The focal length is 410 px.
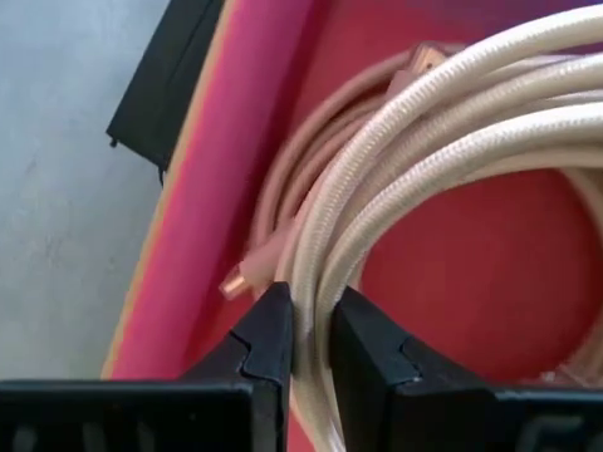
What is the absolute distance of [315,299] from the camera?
96 mm

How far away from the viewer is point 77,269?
110.4 centimetres

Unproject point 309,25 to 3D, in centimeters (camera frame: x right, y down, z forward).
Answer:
(0.2, -6.6, 13.5)

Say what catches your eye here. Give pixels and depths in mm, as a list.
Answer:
- coil (452, 139): 93 mm

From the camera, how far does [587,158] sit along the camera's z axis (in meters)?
0.107

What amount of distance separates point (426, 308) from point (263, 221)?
68 millimetres

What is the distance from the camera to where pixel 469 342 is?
0.150 meters

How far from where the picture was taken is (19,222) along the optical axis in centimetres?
111.9

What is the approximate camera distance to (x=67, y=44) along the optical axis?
105.1cm

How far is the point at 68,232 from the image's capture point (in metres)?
1.097

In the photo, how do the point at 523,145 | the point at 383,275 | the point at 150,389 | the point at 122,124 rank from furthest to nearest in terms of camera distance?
the point at 122,124 > the point at 383,275 > the point at 523,145 > the point at 150,389

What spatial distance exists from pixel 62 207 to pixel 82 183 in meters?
0.096

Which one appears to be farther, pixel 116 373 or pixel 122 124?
pixel 122 124

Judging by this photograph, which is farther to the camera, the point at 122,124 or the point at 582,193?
the point at 122,124

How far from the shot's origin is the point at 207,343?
0.159 meters

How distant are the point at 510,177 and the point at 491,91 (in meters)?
0.061

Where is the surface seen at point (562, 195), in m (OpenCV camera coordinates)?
(0.085, -0.010, 0.141)

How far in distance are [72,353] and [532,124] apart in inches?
52.45
